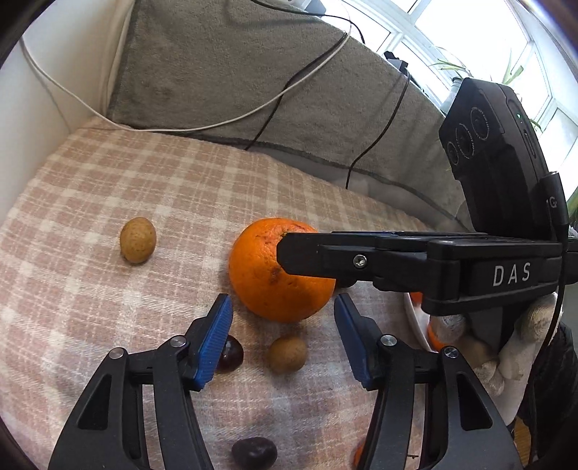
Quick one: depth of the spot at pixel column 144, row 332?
10.4 cm.
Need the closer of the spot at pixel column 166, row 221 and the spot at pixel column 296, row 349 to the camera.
The spot at pixel column 296, row 349.
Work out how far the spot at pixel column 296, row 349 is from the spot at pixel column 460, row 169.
16.3 cm.
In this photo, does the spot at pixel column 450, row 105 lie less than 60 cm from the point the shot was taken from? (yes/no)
Yes.
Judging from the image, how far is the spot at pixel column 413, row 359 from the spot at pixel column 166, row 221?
17.7 cm.
